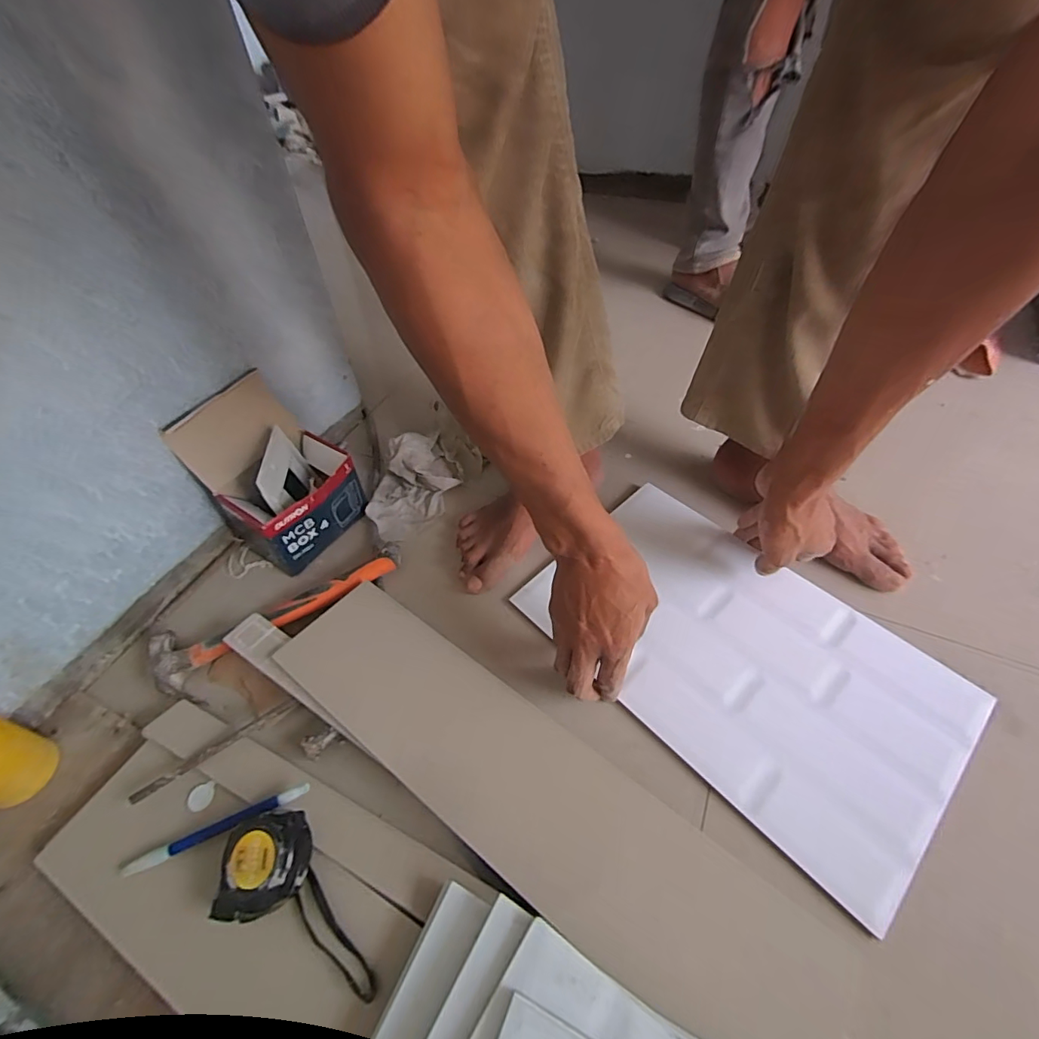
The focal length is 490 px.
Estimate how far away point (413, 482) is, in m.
0.63
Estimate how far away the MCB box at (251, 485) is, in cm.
57.9
